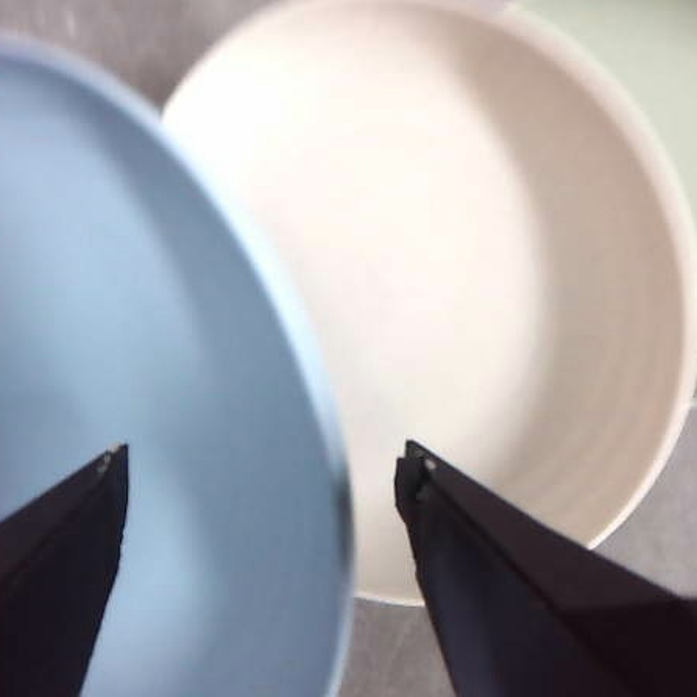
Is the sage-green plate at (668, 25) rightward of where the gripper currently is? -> Yes.
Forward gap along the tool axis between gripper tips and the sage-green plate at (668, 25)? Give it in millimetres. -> 218
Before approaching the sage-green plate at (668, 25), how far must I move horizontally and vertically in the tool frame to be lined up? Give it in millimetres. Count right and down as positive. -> (174, -85)
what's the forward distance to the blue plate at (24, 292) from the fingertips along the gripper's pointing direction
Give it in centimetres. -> 7.0
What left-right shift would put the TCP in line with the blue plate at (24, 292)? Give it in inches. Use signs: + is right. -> -2.6
